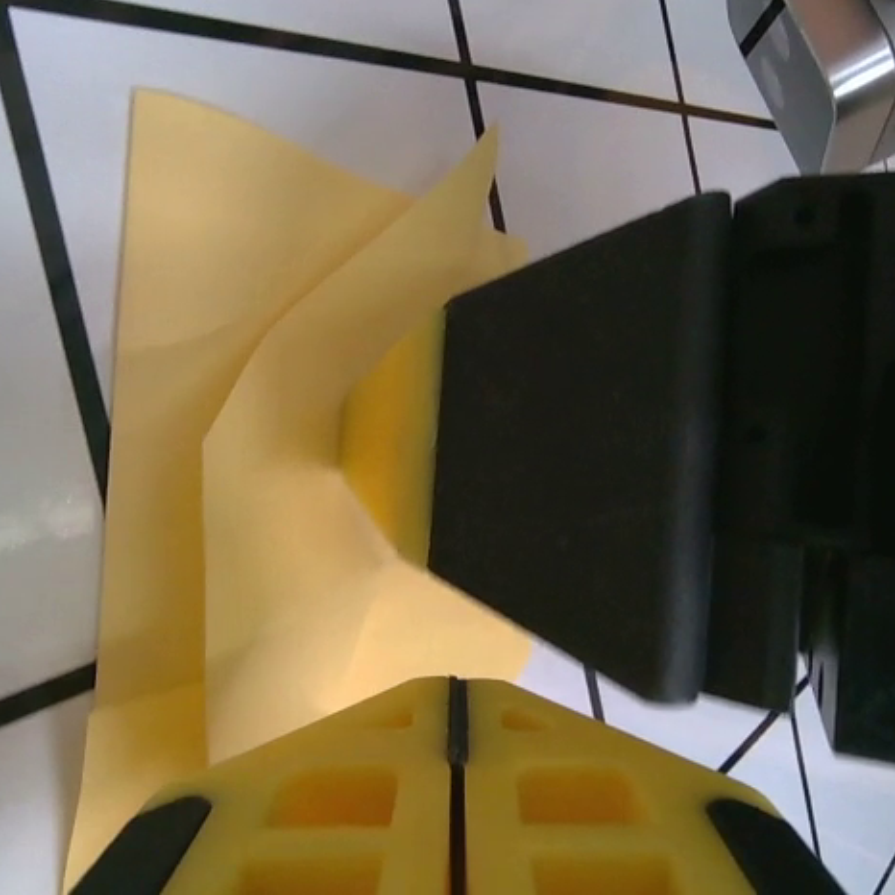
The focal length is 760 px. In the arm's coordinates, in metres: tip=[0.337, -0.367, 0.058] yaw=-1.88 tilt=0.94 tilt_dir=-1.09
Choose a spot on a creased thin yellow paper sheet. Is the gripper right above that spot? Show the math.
Creased thin yellow paper sheet: pixel (262, 605)
Spot straight below the gripper: (260, 671)
Offset right in the picture ≈ 0.000 m
Offset up in the picture ≈ 0.011 m
Picture right, in the arm's axes = (cos(yaw), sin(yaw)) = (cos(-1.88), sin(-1.88)) = (-0.304, -0.953)
Picture up, in the arm's axes = (-sin(yaw), cos(yaw)) = (0.953, -0.304)
Move = offset right × picture right + offset up × picture up = 0.000 × (-0.304, -0.953) + 0.011 × (0.953, -0.304) = (0.010, -0.003) m
New position = tip + move = (0.337, -0.367) + (0.010, -0.003) = (0.347, -0.370) m
Length of the move = √(0.010² + (-0.003)²) = 0.010 m
Lined up (within 0.02 m)? 0.010 < 0.02, so yes
